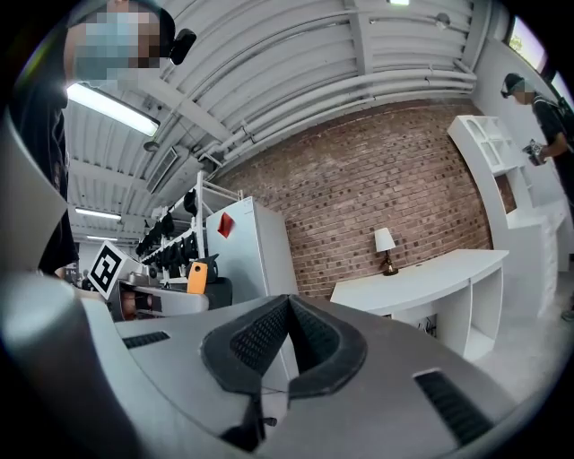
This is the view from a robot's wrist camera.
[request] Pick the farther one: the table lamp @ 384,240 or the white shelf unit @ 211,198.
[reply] the white shelf unit
